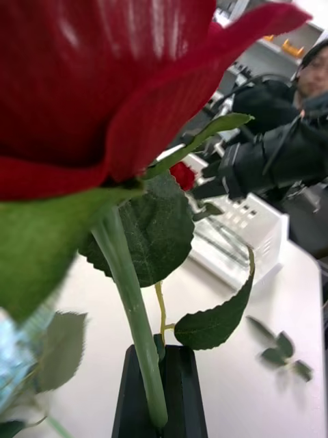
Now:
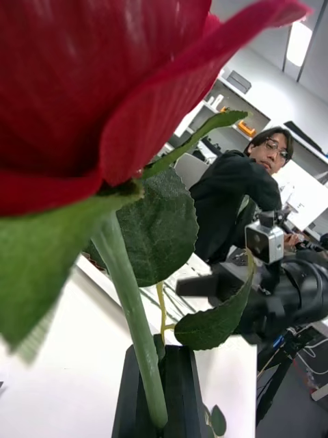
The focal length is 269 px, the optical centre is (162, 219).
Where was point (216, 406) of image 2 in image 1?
[282, 332]
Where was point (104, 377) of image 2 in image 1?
[171, 309]
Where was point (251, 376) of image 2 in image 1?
[316, 306]
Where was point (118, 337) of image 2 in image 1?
[180, 275]
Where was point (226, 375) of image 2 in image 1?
[290, 305]
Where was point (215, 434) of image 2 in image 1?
[283, 355]
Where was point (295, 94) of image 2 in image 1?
out of view
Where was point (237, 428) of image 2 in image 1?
[305, 351]
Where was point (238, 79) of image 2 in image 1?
out of view
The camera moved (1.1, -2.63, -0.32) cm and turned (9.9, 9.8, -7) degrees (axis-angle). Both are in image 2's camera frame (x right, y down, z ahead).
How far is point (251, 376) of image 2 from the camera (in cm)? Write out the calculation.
Match in image 1: (316, 306)
Lens distortion: small
Without the rotation = (316, 306) rotated by (-9.9, -9.8, 7) degrees = (255, 368)
Shift in y = 368 - 376 = -8 px, too small to triangulate
Depth ~ 69.8 cm
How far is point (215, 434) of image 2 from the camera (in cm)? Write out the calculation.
Match in image 1: (283, 355)
Lens distortion: too large to triangulate
Depth ~ 48.7 cm
